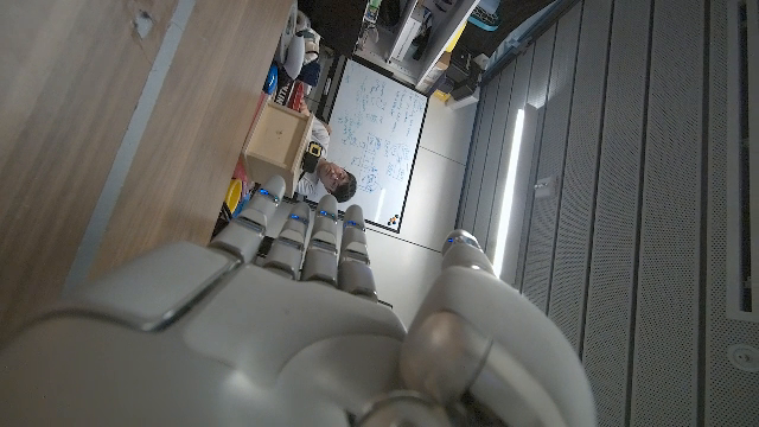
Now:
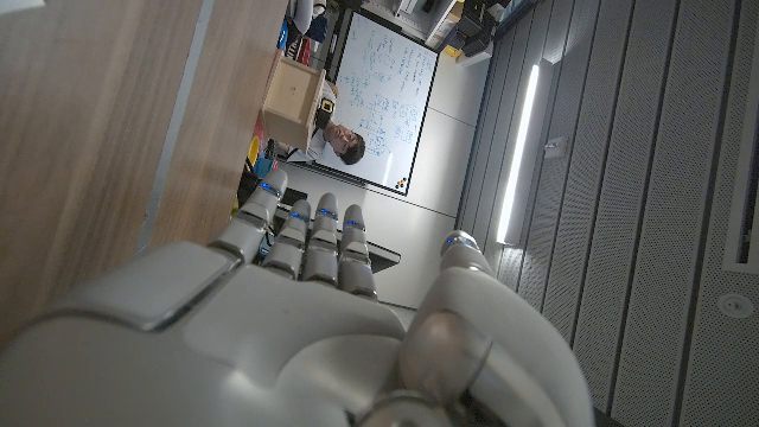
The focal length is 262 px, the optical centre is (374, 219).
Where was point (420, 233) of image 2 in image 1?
[413, 270]
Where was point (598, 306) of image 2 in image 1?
[602, 353]
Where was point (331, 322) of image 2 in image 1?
on the gripper
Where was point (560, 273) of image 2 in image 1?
[559, 316]
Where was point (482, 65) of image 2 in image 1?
[469, 109]
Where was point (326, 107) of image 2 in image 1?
[314, 151]
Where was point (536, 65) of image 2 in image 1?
[521, 109]
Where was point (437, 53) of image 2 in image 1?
[427, 97]
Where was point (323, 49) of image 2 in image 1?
[317, 91]
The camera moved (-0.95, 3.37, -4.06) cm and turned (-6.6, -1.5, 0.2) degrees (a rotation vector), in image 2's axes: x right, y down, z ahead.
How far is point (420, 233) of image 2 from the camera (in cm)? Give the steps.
Same point in image 1: (413, 270)
Lens distortion: small
With the camera's turn undone = (413, 270) rotated by (6.6, 1.5, -0.2) degrees = (420, 239)
Parallax in y = 239 - 233 = 6 px, too small to triangulate
Estimated depth: about 241.7 cm
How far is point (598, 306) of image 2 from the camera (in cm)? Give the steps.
Same point in image 1: (602, 353)
Lens distortion: small, but non-square pixels can throw off triangulation
Estimated depth: about 125.0 cm
